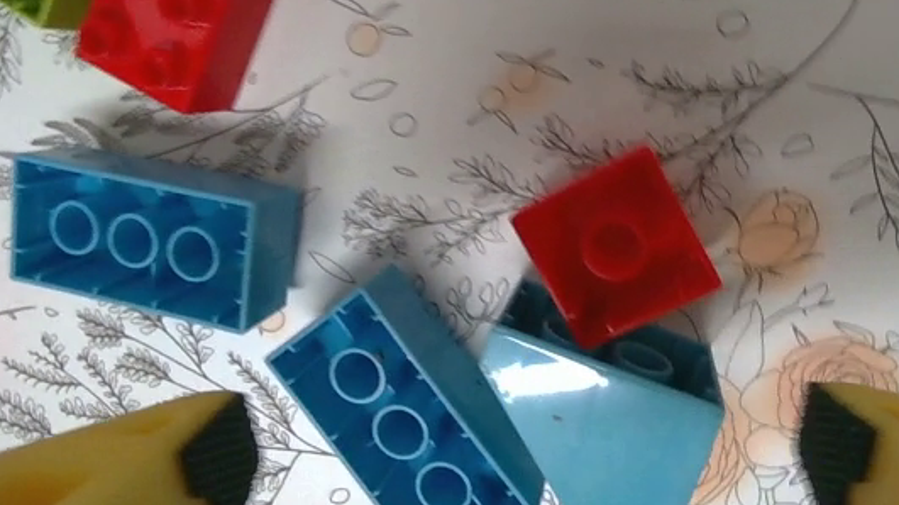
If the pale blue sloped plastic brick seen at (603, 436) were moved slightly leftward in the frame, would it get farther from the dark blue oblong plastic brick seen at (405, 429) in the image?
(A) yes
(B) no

(B) no

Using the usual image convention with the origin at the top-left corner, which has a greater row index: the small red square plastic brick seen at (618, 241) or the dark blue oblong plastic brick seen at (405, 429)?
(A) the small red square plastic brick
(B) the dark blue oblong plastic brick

(B) the dark blue oblong plastic brick

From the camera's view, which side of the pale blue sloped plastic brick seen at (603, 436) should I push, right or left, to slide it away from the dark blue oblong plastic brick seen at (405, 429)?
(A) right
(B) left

(B) left

